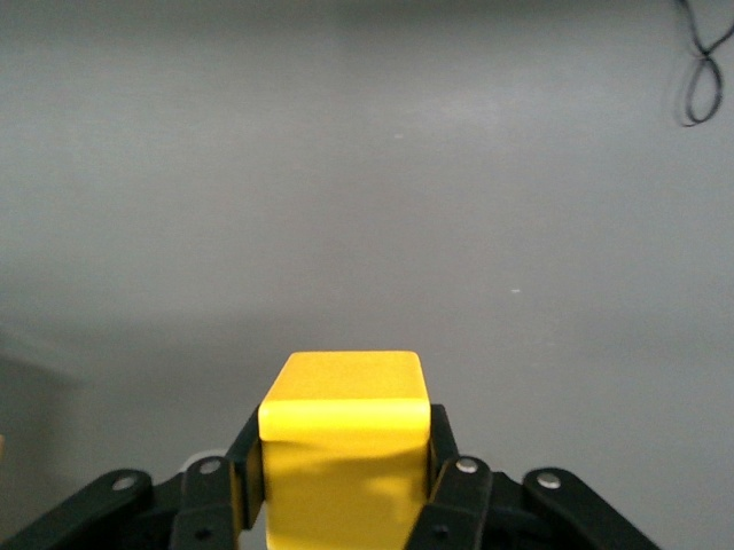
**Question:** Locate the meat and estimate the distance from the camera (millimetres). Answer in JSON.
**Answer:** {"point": null, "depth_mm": null}

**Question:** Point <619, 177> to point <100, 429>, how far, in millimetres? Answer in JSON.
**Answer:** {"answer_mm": 731}

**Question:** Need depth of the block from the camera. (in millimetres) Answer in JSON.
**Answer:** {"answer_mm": 122}

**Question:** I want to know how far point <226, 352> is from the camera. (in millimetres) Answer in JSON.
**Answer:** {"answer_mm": 563}

